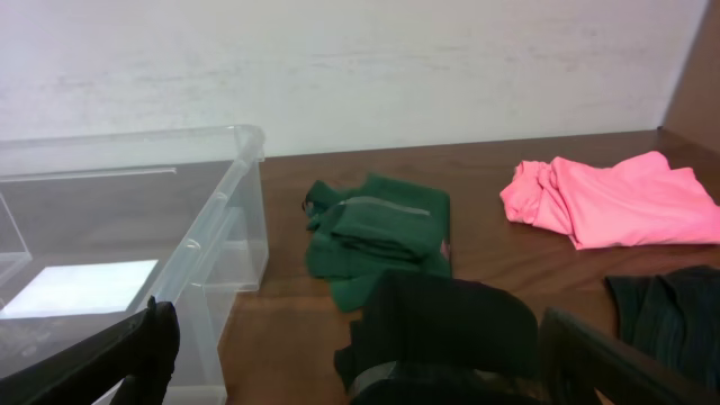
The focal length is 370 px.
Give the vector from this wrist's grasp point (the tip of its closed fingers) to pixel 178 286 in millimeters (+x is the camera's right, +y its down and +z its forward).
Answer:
(-84, 6, 77)

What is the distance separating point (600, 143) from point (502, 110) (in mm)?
168

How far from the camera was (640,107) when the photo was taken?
61.0 centimetres

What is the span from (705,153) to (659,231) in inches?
12.19

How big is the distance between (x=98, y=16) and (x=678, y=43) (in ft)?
2.813

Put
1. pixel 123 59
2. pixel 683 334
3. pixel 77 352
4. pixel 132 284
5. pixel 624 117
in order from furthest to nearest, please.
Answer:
pixel 624 117, pixel 123 59, pixel 132 284, pixel 683 334, pixel 77 352

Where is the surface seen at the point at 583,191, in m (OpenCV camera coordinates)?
(0.242, -0.010, 0.387)

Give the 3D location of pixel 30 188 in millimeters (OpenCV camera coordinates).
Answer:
(-324, -12, 359)

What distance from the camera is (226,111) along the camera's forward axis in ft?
1.850

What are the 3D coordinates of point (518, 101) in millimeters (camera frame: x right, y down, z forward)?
(264, -162, 594)

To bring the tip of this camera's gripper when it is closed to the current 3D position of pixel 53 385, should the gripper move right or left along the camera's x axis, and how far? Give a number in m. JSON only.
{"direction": "left", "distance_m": 0.049}

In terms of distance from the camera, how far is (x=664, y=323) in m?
0.271

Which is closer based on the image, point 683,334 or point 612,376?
point 612,376

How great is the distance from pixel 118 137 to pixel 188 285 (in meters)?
0.232

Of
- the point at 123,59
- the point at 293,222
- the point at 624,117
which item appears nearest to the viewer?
the point at 293,222

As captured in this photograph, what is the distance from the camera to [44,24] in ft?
1.631

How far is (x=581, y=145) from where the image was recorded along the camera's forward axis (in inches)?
23.14

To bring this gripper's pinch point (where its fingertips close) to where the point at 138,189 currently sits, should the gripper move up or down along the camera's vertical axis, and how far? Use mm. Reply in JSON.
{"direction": "up", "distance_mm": 46}

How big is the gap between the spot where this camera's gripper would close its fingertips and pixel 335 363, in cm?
18.9

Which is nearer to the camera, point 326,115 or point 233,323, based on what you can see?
point 233,323

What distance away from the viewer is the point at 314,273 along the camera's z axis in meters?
0.351

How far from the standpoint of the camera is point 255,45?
51.5 centimetres

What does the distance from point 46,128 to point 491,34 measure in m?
0.705

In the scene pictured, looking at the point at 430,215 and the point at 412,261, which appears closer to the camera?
the point at 412,261

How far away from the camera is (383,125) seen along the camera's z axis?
0.598 meters

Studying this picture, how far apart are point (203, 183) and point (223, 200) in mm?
136

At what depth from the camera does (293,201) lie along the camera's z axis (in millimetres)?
486
